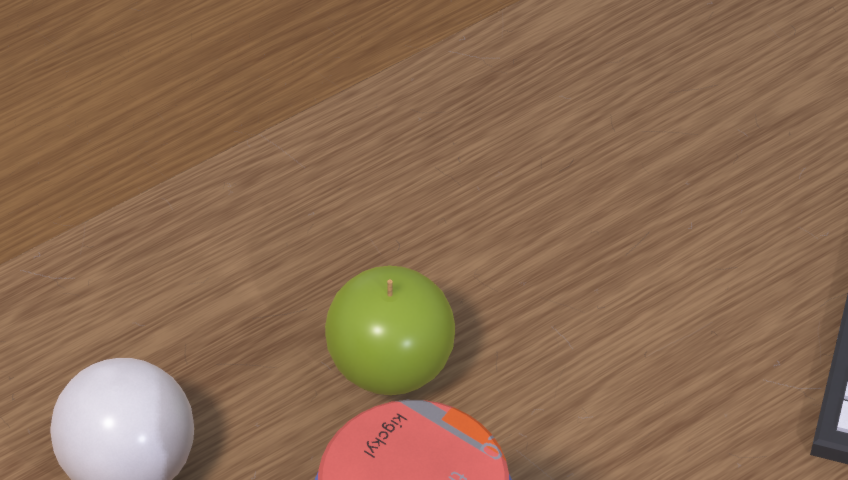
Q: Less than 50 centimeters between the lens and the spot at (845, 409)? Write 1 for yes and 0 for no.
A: 0
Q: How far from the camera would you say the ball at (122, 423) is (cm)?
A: 103.8 centimeters
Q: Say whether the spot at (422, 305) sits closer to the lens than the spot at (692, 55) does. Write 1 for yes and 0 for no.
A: 1
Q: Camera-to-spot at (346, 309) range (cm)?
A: 109.2 centimeters
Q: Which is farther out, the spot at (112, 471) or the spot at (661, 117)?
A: The spot at (661, 117)
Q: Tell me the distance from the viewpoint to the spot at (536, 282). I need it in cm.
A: 116.8 centimeters
